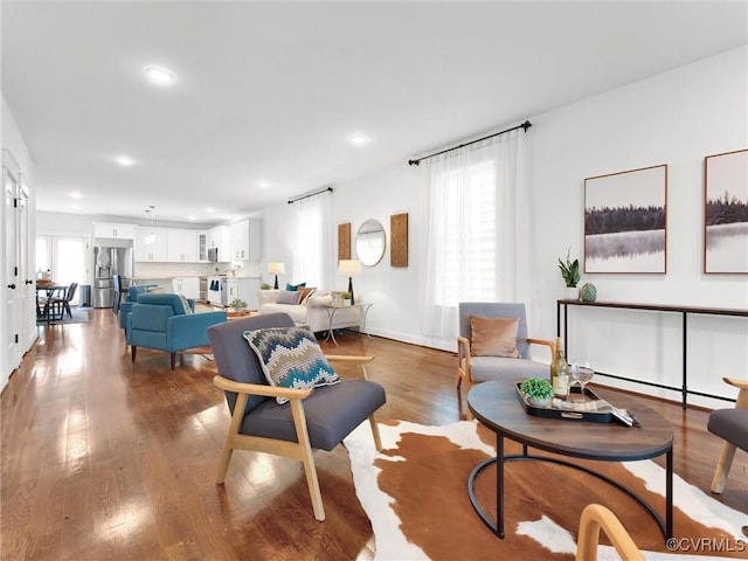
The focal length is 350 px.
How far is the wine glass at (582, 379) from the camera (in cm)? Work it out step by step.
Endpoints: (571, 363), (585, 393)
True span ≈ 16.5 cm
Span in pixels = √((585 - 571)² + (393 - 363)²) = 33 px
Distance = focal length · true span / span in pixels = 350 · 16.5 / 33 = 175.0 cm
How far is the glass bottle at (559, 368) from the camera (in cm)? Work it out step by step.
Endpoints: (558, 337), (562, 399)
True span ≈ 32.1 cm
Span in pixels = √((562 - 558)² + (399 - 337)²) = 62 px
Distance = focal length · true span / span in pixels = 350 · 32.1 / 62 = 181.2 cm
